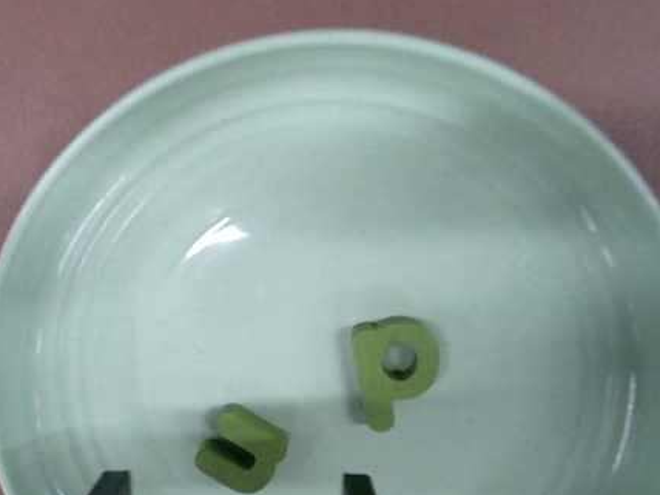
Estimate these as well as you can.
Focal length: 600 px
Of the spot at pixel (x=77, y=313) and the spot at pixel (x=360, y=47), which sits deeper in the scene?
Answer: spot at pixel (x=77, y=313)
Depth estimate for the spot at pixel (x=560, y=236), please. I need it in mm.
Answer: 177
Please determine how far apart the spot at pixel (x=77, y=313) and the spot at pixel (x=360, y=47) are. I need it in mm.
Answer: 112
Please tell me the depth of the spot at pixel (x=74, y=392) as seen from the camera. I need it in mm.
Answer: 180
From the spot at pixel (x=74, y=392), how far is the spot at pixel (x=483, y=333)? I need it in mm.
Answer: 129
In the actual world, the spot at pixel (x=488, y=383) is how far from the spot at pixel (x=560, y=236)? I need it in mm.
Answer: 48
